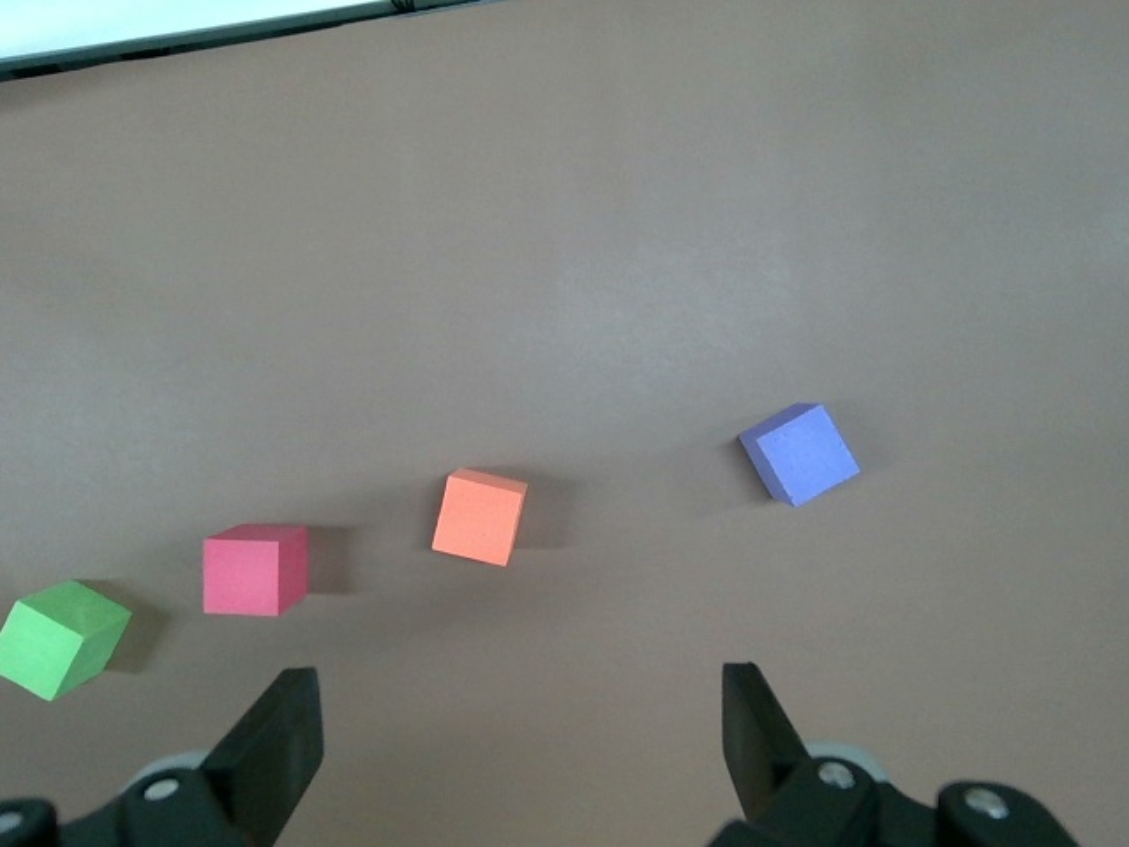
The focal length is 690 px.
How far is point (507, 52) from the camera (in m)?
0.56
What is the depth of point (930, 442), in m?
0.58
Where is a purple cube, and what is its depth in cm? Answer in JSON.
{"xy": [798, 452], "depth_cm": 52.4}
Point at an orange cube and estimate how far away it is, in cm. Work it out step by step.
Location: (477, 517)
Endpoints: (439, 507), (518, 525)
Apparent size = sqrt((518 - 439)^2 + (525 - 507)^2) = 81 px
Actual size ≈ 6.2 cm
Distance from the camera = focal length * actual size / apparent size = 690 * 6.2 / 81 = 52.8 cm
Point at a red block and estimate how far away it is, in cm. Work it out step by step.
Location: (254, 567)
Endpoints: (203, 570), (309, 570)
Apparent size = 309 - 203 = 106 px
Actual size ≈ 8.1 cm
Distance from the camera = focal length * actual size / apparent size = 690 * 8.1 / 106 = 52.7 cm
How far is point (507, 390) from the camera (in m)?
0.58
